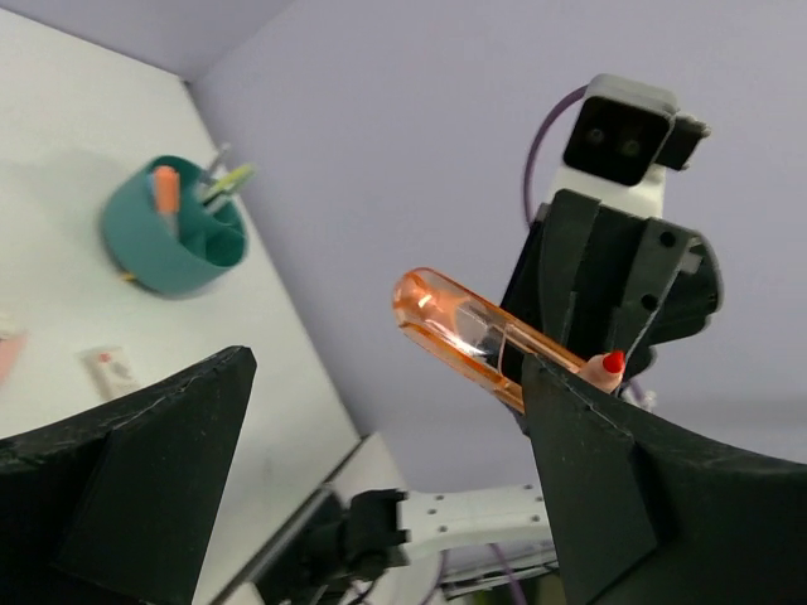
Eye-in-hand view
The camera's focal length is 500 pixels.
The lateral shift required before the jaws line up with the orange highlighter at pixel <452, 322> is 2 cm right.
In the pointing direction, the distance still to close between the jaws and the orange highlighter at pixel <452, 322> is 2 cm.
